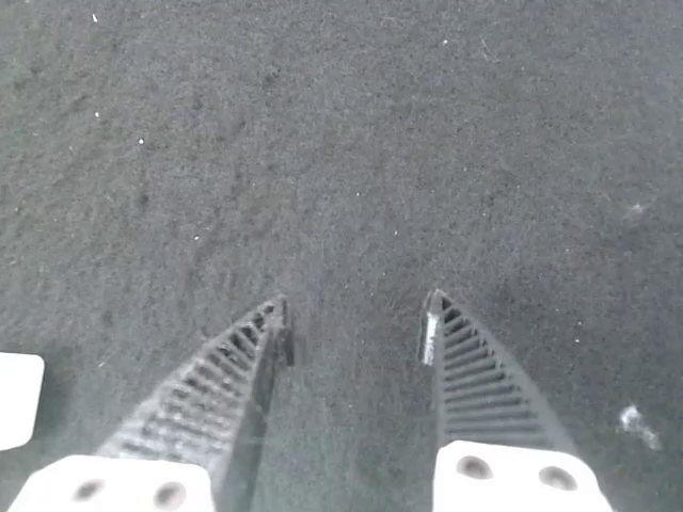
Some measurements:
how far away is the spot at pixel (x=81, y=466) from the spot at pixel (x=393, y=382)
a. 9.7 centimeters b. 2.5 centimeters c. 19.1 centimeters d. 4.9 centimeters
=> a
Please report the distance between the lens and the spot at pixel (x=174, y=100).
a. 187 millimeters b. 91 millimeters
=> a
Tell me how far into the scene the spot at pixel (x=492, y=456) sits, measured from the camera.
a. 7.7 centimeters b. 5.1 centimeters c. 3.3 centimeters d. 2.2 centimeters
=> a
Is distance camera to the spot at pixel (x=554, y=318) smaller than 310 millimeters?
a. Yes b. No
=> a
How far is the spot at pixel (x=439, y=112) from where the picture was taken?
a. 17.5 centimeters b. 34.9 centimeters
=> a
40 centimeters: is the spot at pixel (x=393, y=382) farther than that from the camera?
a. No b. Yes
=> a
